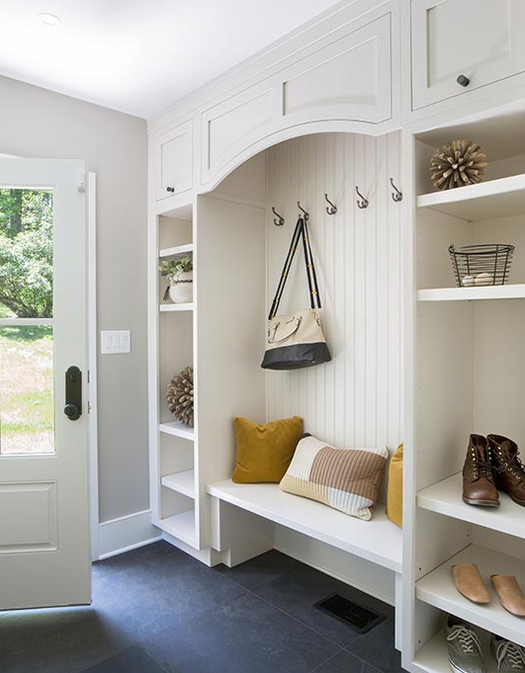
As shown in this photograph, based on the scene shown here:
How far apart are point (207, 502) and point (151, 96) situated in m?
2.18

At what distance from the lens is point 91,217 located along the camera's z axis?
2.79 metres

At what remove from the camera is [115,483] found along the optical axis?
9.43 ft

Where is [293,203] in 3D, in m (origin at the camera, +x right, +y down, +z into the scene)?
(0.17, -0.73, 2.74)

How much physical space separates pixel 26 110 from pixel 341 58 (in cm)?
166

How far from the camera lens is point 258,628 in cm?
212

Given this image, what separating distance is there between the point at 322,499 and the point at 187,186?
1731 mm

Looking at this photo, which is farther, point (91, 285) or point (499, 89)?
point (91, 285)

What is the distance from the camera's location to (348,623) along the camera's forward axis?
2.14 meters

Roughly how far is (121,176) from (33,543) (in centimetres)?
197

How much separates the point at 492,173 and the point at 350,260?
0.75 metres

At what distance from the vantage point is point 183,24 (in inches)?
82.2

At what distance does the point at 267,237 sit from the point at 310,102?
3.21 feet

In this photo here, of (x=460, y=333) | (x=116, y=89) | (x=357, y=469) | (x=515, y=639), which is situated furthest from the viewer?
(x=116, y=89)

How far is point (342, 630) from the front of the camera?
2.08 metres

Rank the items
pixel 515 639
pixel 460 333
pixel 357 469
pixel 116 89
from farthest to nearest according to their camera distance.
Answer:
pixel 116 89 > pixel 357 469 > pixel 460 333 > pixel 515 639

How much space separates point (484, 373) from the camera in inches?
75.6

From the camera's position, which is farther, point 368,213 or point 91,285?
point 91,285

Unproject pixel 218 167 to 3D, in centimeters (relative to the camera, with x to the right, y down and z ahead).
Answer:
(-21, -82, 243)

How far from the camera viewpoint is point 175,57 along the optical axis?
7.68 feet

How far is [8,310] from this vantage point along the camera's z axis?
2.30 m

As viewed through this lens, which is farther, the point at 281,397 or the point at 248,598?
the point at 281,397

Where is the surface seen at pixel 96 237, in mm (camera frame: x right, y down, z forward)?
(-920, -548, 2808)
